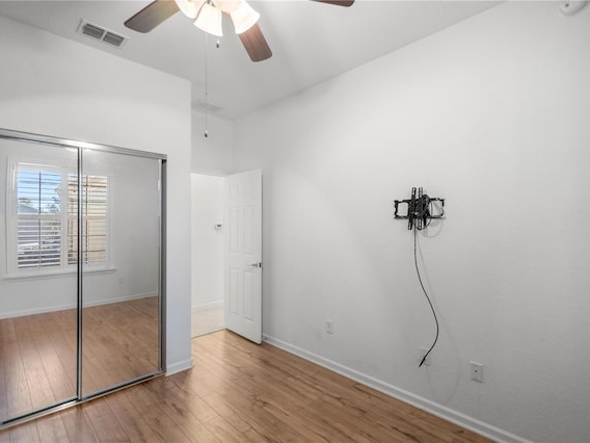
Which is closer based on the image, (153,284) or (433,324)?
(433,324)

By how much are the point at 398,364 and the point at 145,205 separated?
2699mm

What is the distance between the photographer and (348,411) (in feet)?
7.96

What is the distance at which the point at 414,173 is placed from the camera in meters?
2.53

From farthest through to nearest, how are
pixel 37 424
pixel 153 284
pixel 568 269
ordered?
pixel 153 284
pixel 37 424
pixel 568 269

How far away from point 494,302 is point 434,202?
2.70 feet

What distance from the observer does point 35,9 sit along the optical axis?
217 centimetres

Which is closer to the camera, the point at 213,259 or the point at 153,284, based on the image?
the point at 153,284

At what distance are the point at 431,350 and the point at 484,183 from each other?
1.34 meters

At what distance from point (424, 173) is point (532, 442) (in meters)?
1.94

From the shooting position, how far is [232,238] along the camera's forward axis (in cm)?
421

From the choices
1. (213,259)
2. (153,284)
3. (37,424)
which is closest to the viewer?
(37,424)

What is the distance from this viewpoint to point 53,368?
242cm

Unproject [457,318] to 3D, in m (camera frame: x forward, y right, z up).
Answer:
(2.29, 1.22, -0.73)

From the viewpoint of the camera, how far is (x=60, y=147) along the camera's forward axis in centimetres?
246

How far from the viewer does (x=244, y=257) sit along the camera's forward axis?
3995 millimetres

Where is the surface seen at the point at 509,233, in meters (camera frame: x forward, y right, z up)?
(2.06, 1.45, -0.08)

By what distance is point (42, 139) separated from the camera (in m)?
2.37

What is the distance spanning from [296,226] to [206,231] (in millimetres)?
2326

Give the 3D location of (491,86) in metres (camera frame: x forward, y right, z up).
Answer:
(2.14, 1.38, 0.95)

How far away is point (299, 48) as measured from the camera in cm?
261

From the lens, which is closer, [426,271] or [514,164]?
[514,164]

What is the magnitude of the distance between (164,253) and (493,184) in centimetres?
288
